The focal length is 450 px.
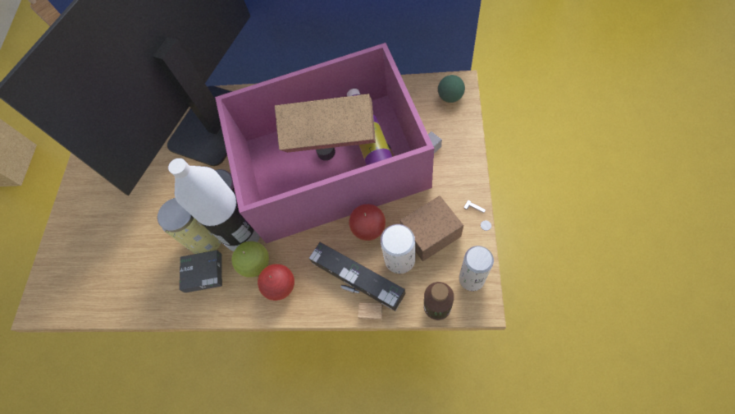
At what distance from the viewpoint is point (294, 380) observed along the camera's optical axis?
5.689ft

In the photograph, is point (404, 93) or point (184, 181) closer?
point (184, 181)

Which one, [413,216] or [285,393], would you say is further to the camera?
[285,393]

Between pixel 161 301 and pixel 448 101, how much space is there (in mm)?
811

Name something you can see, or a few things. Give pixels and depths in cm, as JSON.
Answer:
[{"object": "box", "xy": [358, 276], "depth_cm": 93.2}, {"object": "can", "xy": [476, 268], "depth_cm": 81.7}]

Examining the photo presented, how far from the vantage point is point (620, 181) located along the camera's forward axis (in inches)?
76.42

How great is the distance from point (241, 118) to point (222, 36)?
0.216 m

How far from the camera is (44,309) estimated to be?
101.6cm

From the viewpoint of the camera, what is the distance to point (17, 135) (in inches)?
88.46

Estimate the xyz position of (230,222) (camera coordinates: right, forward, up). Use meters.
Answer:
(-0.273, 0.904, -0.030)

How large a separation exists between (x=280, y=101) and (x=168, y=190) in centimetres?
35.6

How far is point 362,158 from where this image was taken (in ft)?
3.587

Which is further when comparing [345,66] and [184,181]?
[345,66]

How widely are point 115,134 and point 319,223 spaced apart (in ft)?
1.480

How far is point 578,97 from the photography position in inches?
84.43

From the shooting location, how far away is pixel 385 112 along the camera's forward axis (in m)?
1.145

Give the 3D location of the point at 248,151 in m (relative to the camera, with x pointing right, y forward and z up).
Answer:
(-0.297, 1.134, 0.139)

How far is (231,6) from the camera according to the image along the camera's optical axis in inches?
43.43
